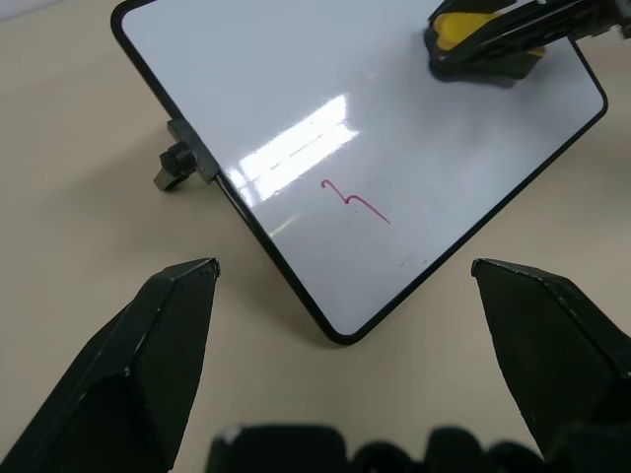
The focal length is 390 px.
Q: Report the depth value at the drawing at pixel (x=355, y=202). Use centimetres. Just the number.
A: 20.3
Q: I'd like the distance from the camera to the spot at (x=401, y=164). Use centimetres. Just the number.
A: 21.6
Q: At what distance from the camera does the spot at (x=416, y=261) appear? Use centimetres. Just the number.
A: 20.8
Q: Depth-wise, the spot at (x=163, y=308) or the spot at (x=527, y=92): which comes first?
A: spot at (x=163, y=308)
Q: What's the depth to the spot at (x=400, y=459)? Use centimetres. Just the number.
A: 5.6
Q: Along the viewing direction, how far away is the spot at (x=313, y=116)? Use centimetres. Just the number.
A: 19.9
